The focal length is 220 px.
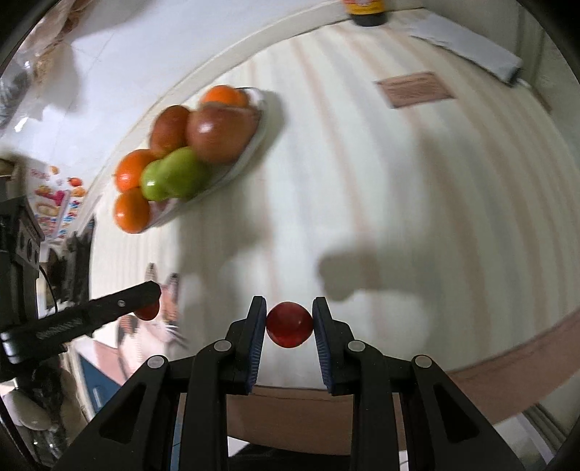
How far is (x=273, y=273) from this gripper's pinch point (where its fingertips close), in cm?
6.5

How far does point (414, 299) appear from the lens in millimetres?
137

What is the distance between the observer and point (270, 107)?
23.3 cm

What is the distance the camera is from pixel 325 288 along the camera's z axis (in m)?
0.168

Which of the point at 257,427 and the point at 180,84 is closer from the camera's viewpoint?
the point at 257,427

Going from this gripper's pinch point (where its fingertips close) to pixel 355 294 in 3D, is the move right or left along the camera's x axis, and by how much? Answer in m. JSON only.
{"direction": "right", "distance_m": 0.048}

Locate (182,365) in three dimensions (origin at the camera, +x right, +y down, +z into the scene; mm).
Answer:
(-37, 42, 65)

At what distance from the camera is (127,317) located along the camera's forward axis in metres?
0.307

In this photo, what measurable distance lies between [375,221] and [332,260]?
45 mm

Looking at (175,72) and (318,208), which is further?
(175,72)

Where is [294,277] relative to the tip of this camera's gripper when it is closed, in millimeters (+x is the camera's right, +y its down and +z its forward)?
(4, -11, 52)

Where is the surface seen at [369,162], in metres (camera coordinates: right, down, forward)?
(0.068, -0.070, 0.169)

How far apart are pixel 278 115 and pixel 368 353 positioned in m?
0.247

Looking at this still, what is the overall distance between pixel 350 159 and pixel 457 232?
0.347 feet

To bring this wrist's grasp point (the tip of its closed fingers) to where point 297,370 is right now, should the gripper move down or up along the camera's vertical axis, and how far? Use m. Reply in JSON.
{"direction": "down", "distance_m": 0.066}

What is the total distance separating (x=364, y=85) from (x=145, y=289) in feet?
0.919

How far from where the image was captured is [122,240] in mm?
357

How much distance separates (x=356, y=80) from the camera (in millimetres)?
188

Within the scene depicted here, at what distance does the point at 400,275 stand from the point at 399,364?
9.2 cm

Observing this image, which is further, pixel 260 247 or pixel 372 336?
pixel 260 247

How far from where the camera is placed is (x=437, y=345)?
4.78 inches

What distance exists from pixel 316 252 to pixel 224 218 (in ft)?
0.356

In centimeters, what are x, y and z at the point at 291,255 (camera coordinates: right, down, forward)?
(0.3, 0.7, 18.6)

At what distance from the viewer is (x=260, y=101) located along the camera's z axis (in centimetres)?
20.6

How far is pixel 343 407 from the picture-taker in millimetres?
141

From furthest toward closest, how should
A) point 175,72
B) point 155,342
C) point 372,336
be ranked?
point 175,72 → point 155,342 → point 372,336

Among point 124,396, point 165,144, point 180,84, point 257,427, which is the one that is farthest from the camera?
point 180,84
